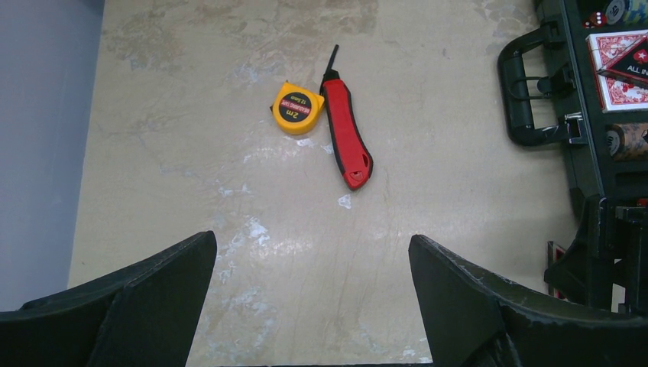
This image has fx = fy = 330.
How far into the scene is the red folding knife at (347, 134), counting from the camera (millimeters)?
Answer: ~390 millimeters
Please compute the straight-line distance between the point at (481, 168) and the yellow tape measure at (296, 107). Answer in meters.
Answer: ~0.233 meters
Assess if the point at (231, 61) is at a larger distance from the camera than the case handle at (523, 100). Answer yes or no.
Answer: yes
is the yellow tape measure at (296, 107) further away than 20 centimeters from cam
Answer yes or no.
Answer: yes
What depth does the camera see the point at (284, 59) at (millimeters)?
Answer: ~440 millimeters
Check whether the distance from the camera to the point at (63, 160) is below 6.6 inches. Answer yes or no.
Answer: no
